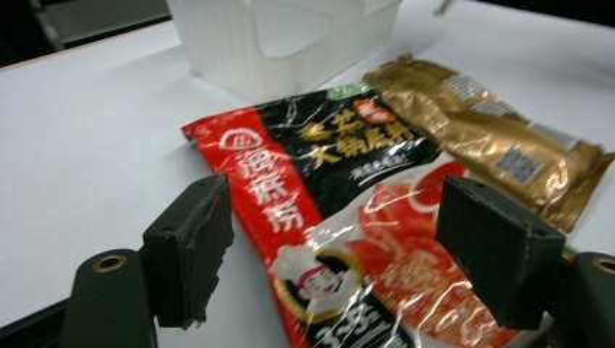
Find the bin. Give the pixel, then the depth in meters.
(x=280, y=38), 0.328 m

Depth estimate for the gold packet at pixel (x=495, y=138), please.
0.217 m.

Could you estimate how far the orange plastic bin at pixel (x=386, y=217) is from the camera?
I don't see an orange plastic bin.

